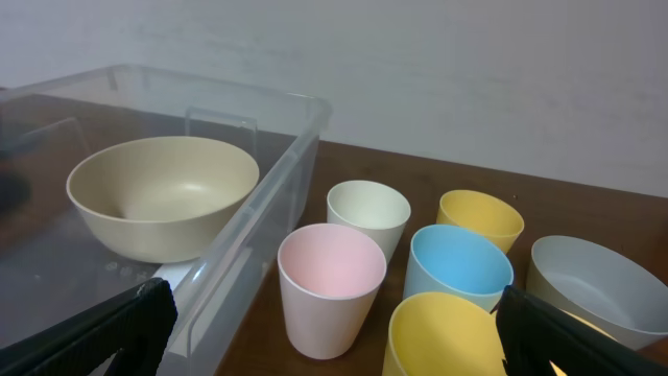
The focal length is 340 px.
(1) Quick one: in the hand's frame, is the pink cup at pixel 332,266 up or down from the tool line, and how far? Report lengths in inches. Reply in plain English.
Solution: The up/down move of the end effector in its own frame that lines it up with the pink cup at pixel 332,266 is 4.2 inches down.
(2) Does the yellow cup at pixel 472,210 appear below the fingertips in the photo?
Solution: No.
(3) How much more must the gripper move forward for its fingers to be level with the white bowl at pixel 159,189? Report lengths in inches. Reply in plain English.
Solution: Only counting the approach direction, the white bowl at pixel 159,189 is forward of the fingertip plane by 10.6 inches.
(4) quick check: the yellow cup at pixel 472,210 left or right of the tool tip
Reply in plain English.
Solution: The yellow cup at pixel 472,210 is positioned to the gripper's right.
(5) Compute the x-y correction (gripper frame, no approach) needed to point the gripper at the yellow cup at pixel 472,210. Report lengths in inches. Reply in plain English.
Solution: To line the gripper up with the yellow cup at pixel 472,210 in its own frame, it should move 5.7 inches right and 3.8 inches down.
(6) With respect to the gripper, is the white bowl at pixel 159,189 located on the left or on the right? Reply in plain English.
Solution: To bring the tool in line with the white bowl at pixel 159,189, nudge it left.
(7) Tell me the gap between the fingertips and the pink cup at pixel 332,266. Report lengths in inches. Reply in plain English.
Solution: Right now, the pink cup at pixel 332,266 is 7.5 inches from the gripper tips.
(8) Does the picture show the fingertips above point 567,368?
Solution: Yes.
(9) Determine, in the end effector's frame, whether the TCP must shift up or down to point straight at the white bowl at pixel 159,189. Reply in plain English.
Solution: To aim directly at the white bowl at pixel 159,189, the end effector must shift, in its own frame, down.
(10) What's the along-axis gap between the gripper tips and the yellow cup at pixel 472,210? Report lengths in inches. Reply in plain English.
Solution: Ignoring sideways offset, the yellow cup at pixel 472,210 is ahead of the fingertips along the approach axis by 9.4 inches.
